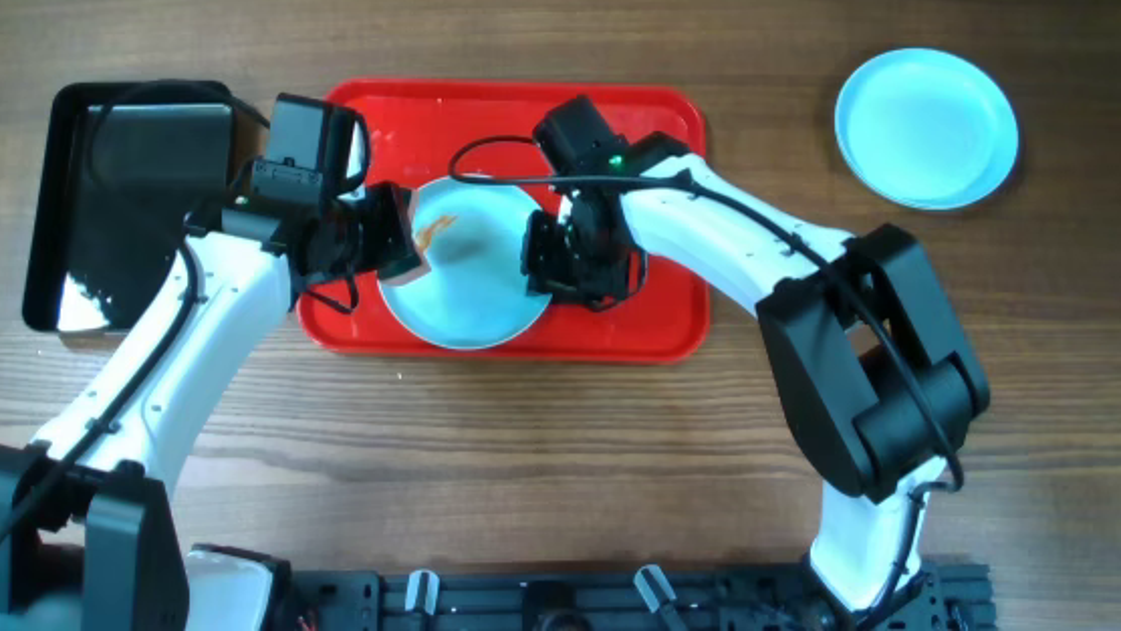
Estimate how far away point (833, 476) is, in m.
0.516
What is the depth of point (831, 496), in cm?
59.5
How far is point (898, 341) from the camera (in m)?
0.516
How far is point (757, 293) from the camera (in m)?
0.526
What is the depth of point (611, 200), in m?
0.658
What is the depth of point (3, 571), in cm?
41.9
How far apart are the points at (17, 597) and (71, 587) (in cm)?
2.4
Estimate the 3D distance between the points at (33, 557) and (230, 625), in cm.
20.8
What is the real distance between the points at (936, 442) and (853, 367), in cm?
7.0
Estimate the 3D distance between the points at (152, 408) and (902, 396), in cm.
38.8
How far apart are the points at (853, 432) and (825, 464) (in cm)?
4.4
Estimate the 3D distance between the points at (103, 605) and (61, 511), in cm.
6.3
